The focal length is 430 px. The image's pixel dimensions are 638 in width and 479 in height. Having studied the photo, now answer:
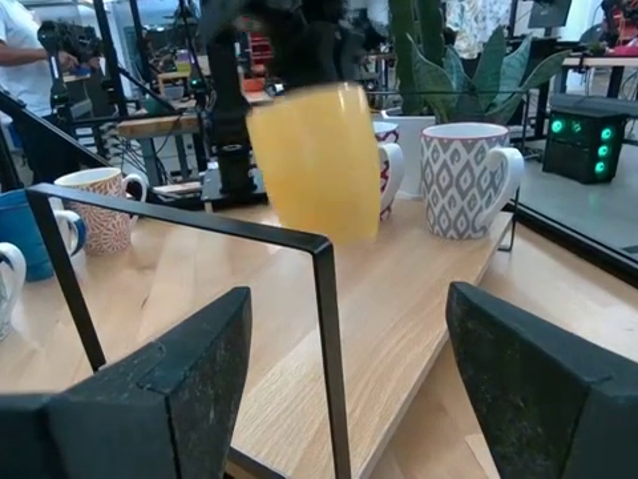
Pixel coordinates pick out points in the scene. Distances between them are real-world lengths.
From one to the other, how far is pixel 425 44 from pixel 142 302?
0.47 m

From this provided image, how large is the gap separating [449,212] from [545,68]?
0.19 meters

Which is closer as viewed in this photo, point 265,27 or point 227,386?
point 227,386

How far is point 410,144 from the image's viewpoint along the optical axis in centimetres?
57.9

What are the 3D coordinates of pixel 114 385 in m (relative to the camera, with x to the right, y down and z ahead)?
(-0.029, 0.021, 0.060)

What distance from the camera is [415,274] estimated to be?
379mm

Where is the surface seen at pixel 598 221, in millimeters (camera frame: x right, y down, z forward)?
(1497, -96, 2360)

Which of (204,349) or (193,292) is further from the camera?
(193,292)

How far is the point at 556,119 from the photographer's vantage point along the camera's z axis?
10.157 feet

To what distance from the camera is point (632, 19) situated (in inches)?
111.80

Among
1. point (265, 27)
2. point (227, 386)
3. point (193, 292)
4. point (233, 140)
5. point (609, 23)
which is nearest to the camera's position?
point (227, 386)

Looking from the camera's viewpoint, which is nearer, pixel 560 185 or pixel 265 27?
pixel 265 27

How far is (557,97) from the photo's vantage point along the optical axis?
3.26m

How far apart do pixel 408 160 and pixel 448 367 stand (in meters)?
0.33

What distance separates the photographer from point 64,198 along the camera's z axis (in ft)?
0.72

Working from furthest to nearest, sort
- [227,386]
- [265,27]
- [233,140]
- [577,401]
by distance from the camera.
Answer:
[233,140], [265,27], [227,386], [577,401]

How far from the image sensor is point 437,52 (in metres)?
0.56

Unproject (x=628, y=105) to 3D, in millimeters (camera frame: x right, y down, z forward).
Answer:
(1921, -831, 2740)

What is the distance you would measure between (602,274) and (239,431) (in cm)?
39.3

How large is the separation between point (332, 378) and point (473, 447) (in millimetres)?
161

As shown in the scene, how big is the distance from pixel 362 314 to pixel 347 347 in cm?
4.0

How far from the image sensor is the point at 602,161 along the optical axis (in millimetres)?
2868

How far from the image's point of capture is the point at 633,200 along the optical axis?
259.1 centimetres
